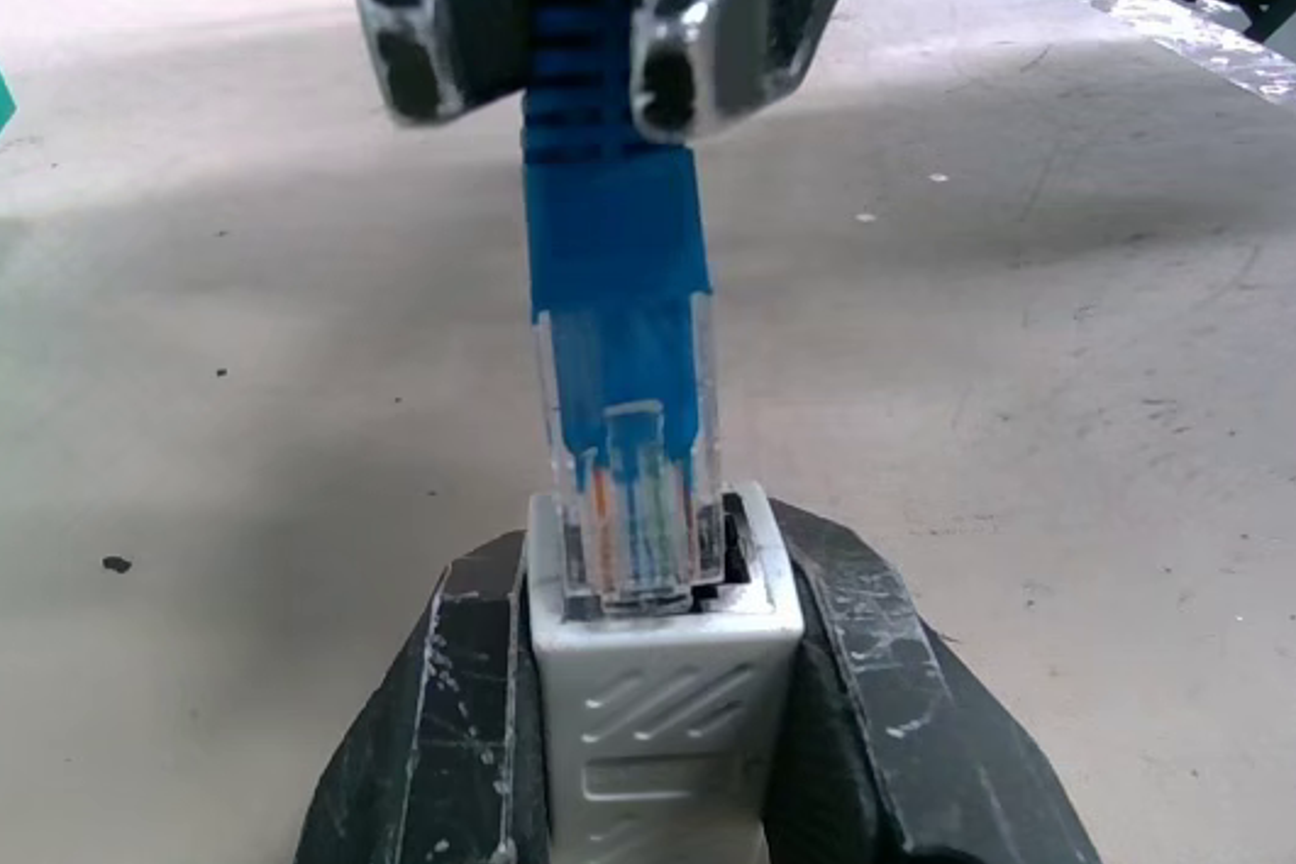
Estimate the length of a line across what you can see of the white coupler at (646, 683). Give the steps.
True span ≈ 1.8 cm
Opposite edges: (543, 690), (789, 674)
Apparent span = √((789 − 543)² + (690 − 674)²) = 247 px
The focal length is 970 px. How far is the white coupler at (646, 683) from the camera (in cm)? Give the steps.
Distance from the camera = focal length × true span / apparent span = 970 × 1.8 / 247 = 7.1 cm
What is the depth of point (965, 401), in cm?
13.5
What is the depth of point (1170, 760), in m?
0.094
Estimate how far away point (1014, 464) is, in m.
0.125
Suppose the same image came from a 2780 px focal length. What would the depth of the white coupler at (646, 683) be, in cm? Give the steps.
Distance from the camera = focal length × true span / apparent span = 2780 × 1.8 / 247 = 20.3 cm
